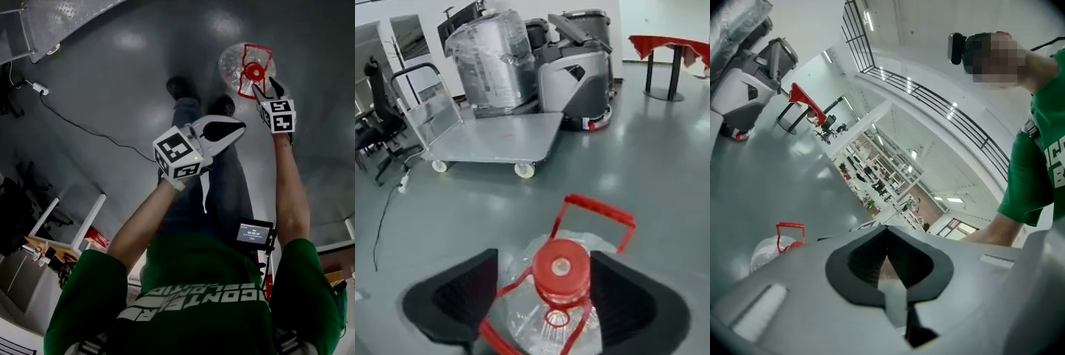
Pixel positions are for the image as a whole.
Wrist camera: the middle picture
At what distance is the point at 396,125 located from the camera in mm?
1466

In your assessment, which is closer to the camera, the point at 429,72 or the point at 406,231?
the point at 406,231

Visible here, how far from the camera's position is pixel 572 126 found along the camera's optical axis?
1359 mm

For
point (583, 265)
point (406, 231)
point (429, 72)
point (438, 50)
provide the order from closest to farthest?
point (583, 265), point (406, 231), point (438, 50), point (429, 72)

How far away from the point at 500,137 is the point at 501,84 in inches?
22.71

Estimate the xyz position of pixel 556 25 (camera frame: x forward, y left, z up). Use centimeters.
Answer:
(85.5, -15.6, 102.1)

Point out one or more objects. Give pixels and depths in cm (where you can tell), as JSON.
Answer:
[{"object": "grey machine", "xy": [574, 73], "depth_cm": 102.4}, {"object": "plastic-wrapped load", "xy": [491, 63], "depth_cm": 122.0}, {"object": "red-covered table", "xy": [671, 52]}, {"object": "red carry handle", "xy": [601, 215]}, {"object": "flat cart", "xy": [501, 137], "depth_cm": 113.7}, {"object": "red cap", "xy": [560, 270], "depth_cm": 15.1}]

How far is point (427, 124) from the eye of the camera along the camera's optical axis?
1209mm

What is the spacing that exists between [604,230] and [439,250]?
2.749 feet

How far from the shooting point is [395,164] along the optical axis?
1.757 meters

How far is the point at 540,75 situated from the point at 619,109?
0.950m

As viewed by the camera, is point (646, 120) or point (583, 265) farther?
point (646, 120)

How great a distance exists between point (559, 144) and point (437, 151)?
0.972 meters

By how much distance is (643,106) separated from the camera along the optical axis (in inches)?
59.80

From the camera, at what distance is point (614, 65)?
6.948 ft

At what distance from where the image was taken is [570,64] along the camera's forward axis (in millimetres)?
991

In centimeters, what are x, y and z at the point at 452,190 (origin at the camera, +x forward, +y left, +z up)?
(113.1, 57.8, -9.3)

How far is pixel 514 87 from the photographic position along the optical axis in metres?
1.341
